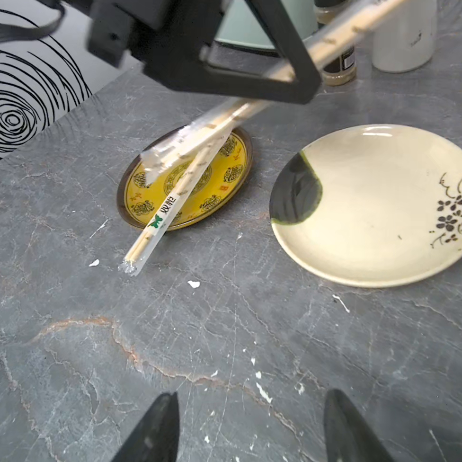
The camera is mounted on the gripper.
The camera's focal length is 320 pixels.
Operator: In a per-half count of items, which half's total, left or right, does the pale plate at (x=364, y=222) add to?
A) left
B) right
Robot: B)
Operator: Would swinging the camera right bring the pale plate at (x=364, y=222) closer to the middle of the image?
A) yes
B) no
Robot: A)
